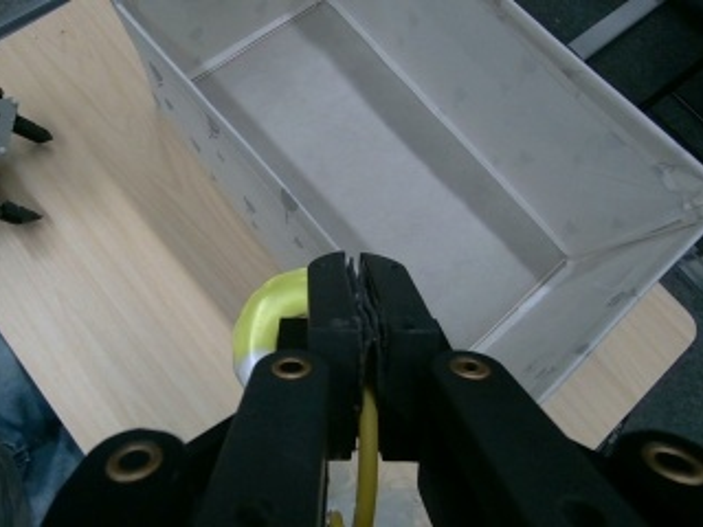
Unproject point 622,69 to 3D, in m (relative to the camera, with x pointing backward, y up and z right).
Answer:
(-1.524, 0.595, 0.825)

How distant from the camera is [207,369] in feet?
1.586

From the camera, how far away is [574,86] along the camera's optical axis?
0.436 m

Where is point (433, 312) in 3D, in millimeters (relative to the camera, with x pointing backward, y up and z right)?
(-532, -54, 89)

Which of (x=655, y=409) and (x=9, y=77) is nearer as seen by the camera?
(x=9, y=77)

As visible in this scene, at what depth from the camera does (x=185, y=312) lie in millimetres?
495

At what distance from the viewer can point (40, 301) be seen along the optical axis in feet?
1.560

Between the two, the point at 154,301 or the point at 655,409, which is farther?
the point at 655,409

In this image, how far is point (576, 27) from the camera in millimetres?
1535

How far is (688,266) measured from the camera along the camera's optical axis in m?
1.355

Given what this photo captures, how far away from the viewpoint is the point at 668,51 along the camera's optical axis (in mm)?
1567

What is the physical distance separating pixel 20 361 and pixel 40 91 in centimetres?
31.7

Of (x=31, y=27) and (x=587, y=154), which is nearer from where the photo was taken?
(x=587, y=154)

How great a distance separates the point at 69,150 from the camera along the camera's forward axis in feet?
1.714

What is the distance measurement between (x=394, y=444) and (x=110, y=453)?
0.047 m

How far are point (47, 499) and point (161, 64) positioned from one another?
43.5 centimetres

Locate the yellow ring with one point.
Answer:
(271, 319)
